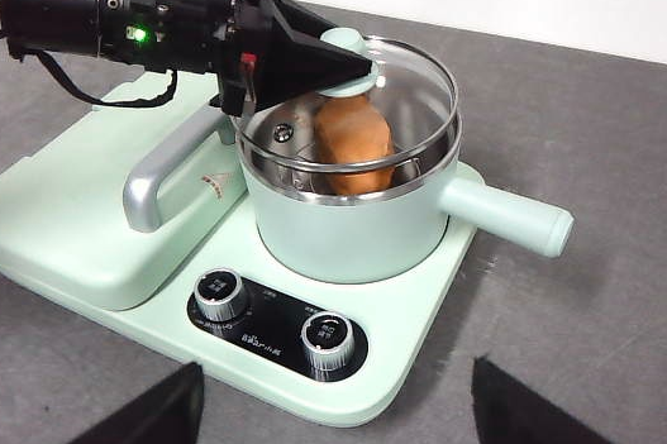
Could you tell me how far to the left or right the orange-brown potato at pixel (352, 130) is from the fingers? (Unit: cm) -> Close to 1.1 cm to the right.
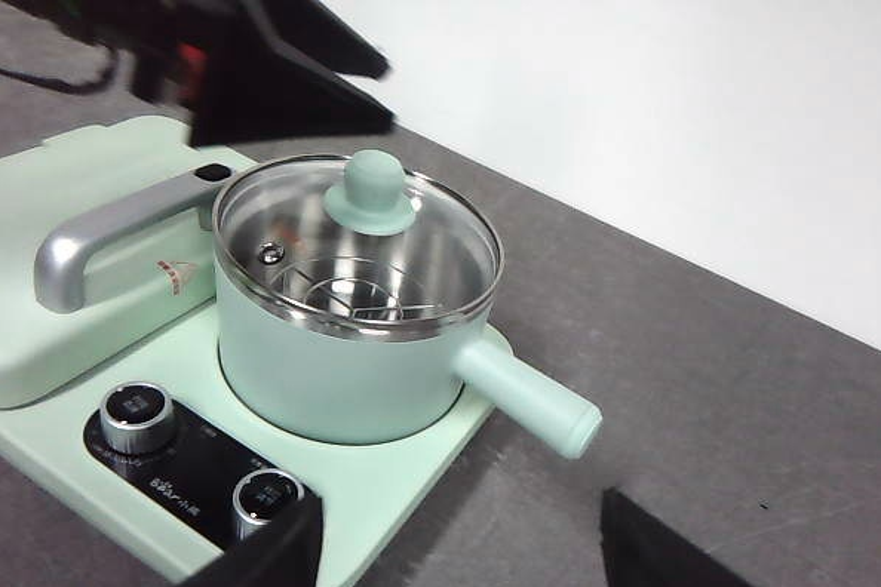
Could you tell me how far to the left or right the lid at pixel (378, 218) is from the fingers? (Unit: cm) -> Close to 4.3 cm to the left.
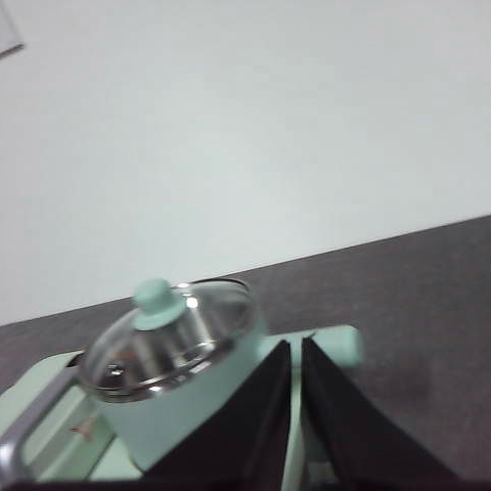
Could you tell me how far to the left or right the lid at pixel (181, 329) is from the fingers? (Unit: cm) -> Close to 9.5 cm to the left.
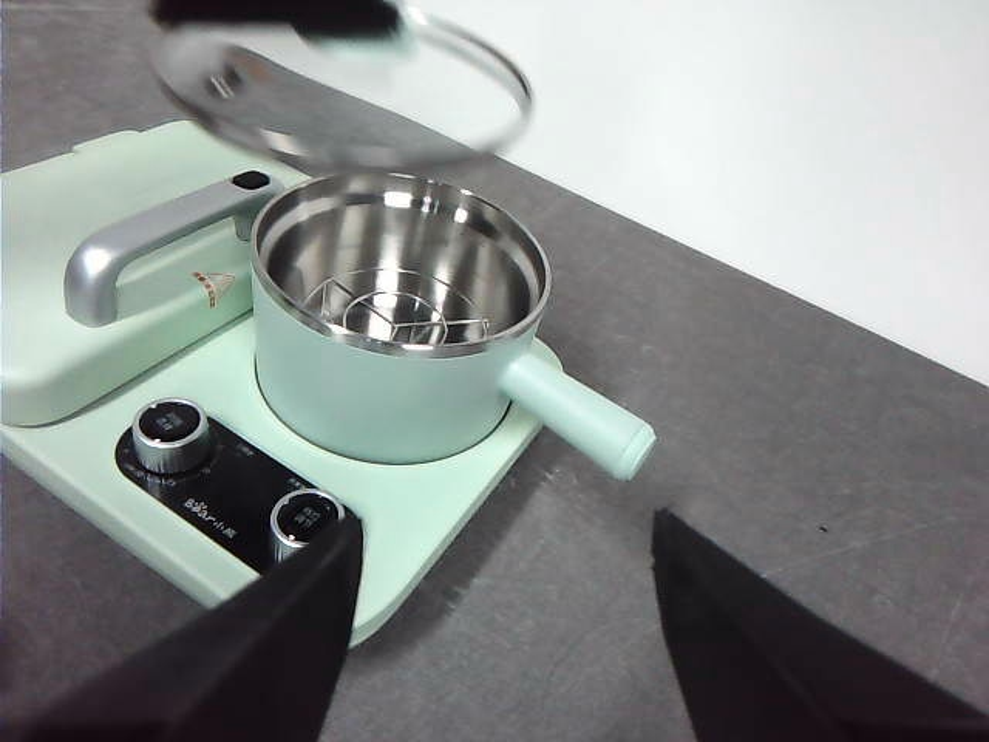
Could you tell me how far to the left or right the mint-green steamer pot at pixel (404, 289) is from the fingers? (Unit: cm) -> Close to 6.3 cm to the left.
